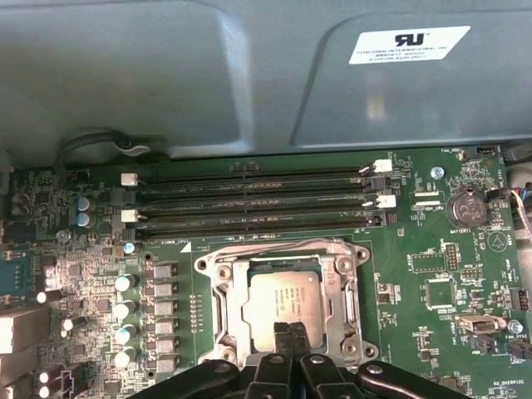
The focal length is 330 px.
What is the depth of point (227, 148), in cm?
19.5
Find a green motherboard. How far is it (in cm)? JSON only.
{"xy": [432, 291], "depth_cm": 19.4}
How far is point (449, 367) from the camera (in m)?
0.189
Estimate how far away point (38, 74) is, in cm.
10.6
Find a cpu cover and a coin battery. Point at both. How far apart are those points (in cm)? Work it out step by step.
Cpu cover: at (218, 286), depth ≈ 18.8 cm
Coin battery: at (465, 207), depth ≈ 19.4 cm
Difference across the image ≈ 15.3 cm
Depth difference = 19.4 − 18.8 = 0.6 cm
Distance = √(difference across the image² + depth difference²) = √(15.3² + 0.6²) = 15.3 cm
